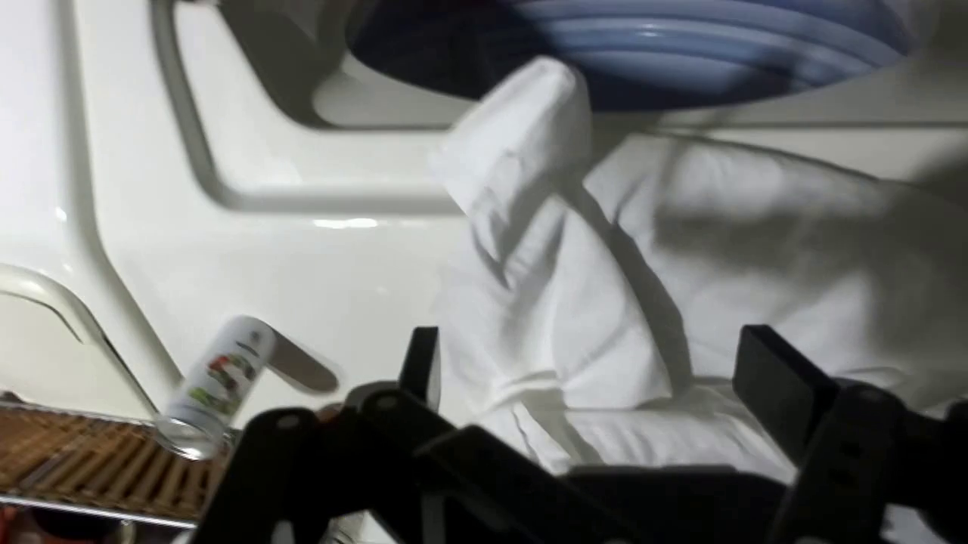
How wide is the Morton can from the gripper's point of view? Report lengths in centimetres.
Around 3.8 centimeters
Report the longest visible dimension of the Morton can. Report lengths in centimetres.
Around 9.7 centimeters
